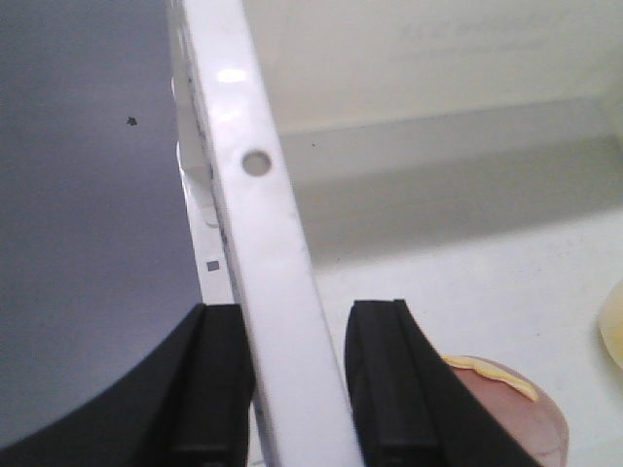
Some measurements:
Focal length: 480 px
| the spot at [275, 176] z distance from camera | 4.1 in. |
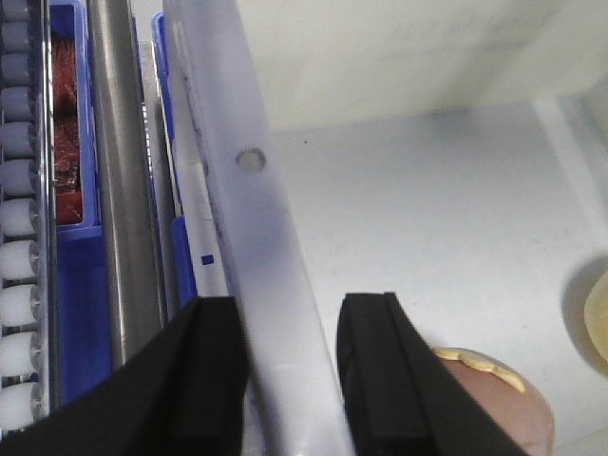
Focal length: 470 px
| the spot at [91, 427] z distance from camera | 2.6 in. |
